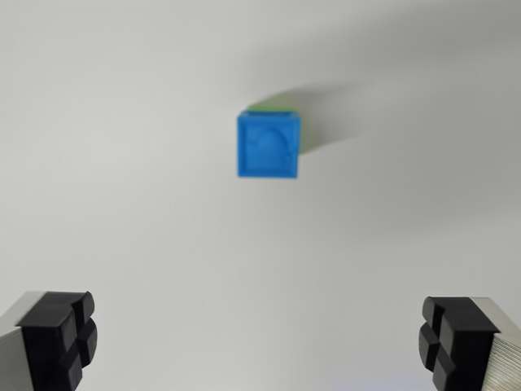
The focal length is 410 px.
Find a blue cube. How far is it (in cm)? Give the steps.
Location: (269, 134)
Endpoints: (238, 143), (299, 145)
Size in pixels = √((299 − 238)² + (145 − 143)²) = 61 px
True size ≈ 5.3 cm
Distance = focal length × true size ÷ size in pixels = 410 × 5.3 ÷ 61 = 35.6 cm
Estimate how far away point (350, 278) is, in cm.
50.5
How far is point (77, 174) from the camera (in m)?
0.474
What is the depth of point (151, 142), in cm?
46.1
